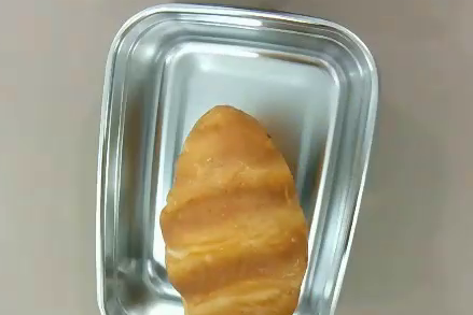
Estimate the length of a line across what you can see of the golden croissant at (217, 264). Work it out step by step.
Physical span ~ 4.2 cm
Endpoints: (165, 251), (301, 285)
Span in the image = sqrt((301 - 165)**2 + (285 - 251)**2) = 140 px
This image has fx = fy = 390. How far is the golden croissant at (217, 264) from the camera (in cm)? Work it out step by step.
Distance = focal length * physical span / span in the image = 390 * 4.2 / 140 = 11.7 cm
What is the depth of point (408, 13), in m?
0.194
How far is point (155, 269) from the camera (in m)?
0.249
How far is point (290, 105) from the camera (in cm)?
21.4
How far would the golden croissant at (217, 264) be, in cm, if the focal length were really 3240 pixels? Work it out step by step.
Distance = focal length * physical span / span in the image = 3240 * 4.2 / 140 = 97.2 cm
